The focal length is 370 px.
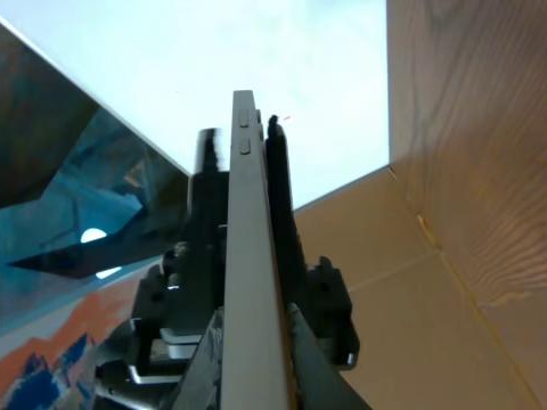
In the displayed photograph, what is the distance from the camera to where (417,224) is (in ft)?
2.64

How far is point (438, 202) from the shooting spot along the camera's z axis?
0.65 m

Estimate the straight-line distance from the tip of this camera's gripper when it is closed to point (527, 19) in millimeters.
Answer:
287

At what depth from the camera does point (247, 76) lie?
1.552 ft

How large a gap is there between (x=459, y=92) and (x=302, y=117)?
9.60 inches

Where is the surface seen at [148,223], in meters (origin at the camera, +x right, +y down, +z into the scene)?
(-0.273, 0.041, 0.790)

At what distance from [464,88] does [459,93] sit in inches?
0.60

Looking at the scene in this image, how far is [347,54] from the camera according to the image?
1.634 feet

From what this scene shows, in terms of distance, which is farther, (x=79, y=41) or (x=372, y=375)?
(x=372, y=375)

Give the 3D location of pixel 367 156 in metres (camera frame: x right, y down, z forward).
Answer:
(0.191, -0.099, 0.773)

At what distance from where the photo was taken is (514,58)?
0.29 meters

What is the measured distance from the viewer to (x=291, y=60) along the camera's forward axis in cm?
47.5

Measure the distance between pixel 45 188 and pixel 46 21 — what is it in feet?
1.09

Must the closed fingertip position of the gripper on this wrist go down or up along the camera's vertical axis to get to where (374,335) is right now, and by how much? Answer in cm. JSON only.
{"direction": "down", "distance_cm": 22.8}

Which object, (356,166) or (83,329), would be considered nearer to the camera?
(356,166)

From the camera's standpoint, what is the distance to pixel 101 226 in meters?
0.73

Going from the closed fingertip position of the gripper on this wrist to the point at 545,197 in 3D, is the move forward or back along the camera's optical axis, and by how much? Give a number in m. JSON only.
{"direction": "forward", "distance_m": 0.244}

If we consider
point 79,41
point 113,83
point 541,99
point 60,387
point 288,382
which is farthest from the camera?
point 60,387

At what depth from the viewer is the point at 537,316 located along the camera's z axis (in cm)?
48.1

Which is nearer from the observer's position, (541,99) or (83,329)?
(541,99)

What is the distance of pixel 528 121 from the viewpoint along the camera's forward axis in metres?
0.31

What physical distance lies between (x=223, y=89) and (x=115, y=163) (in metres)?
0.23

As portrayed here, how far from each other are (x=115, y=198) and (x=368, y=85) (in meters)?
0.48

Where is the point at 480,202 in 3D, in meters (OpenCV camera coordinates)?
(0.256, -0.004, 0.477)

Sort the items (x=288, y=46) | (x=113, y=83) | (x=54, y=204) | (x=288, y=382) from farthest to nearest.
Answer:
(x=54, y=204)
(x=288, y=46)
(x=113, y=83)
(x=288, y=382)

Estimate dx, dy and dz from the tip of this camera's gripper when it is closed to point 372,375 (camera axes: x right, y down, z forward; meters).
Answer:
(0.199, 0.301, 0.646)

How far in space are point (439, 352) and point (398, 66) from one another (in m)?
0.54
